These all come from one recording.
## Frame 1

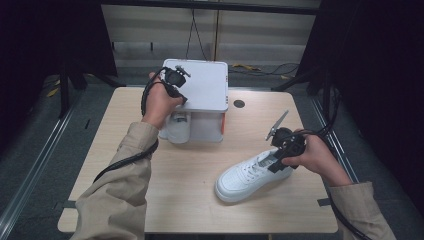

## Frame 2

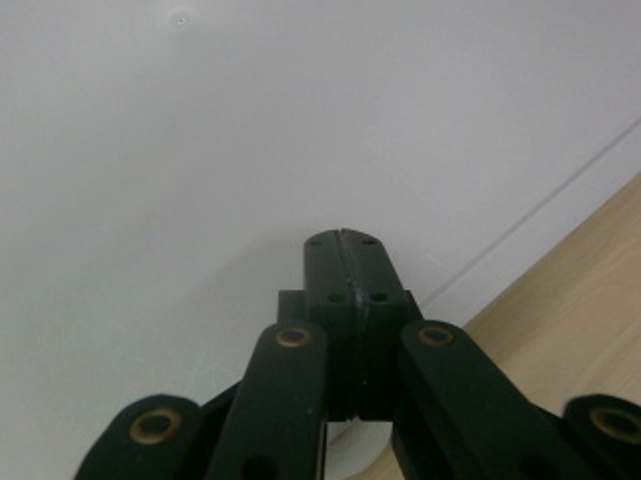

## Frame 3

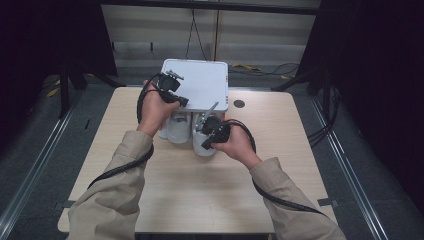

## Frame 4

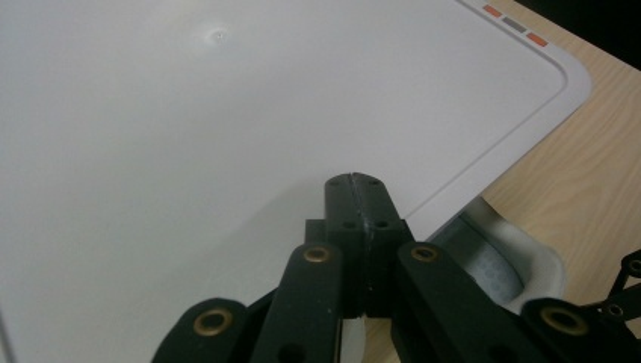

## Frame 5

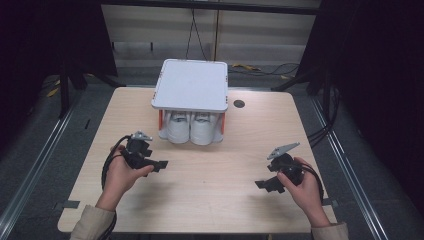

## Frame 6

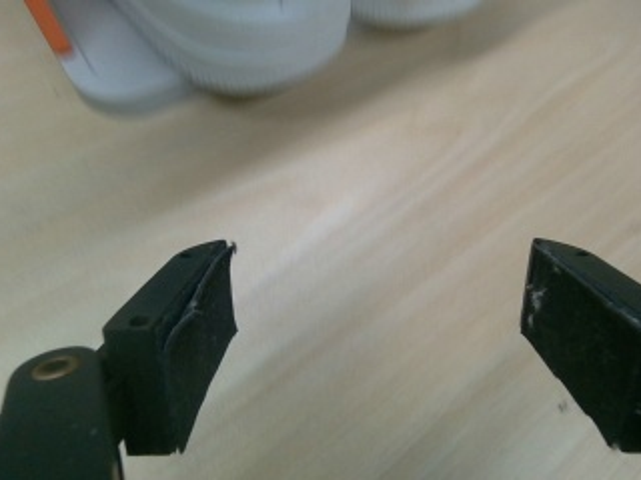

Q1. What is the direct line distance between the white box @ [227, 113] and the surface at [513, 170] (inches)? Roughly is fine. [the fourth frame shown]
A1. 12in

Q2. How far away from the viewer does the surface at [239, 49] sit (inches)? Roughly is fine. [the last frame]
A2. 6in

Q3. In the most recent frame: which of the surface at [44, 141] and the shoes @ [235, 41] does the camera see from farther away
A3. the surface at [44, 141]

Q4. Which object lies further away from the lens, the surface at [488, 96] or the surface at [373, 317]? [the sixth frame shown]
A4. the surface at [488, 96]

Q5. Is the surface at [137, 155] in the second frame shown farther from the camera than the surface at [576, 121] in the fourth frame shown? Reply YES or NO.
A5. NO

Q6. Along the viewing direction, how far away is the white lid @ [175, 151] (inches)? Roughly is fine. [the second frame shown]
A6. 5in

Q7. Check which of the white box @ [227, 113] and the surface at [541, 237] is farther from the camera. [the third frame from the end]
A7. the surface at [541, 237]

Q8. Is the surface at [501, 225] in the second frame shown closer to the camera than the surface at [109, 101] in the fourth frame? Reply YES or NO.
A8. YES

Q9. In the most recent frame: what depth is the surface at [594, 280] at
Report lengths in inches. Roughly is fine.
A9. 3in

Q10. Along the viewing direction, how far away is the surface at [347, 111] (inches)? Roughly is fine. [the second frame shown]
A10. 5in

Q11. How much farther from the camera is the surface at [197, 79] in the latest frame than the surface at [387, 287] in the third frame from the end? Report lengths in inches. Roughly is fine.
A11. 4in

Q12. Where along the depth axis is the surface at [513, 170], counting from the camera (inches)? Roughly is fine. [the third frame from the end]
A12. 13in

